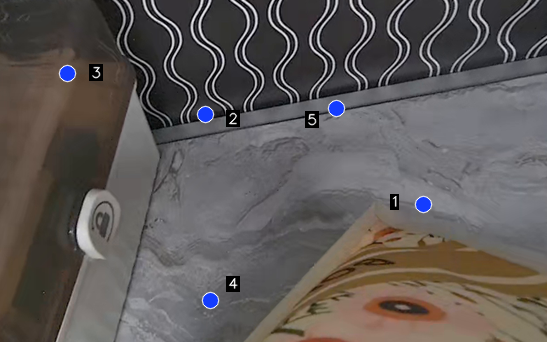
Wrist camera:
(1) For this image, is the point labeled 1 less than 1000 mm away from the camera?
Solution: yes
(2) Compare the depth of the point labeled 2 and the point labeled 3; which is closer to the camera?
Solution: the point labeled 3
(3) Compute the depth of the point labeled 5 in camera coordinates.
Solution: 587 mm
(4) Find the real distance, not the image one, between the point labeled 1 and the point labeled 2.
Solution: 275 mm
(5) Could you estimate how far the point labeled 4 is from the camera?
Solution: 469 mm
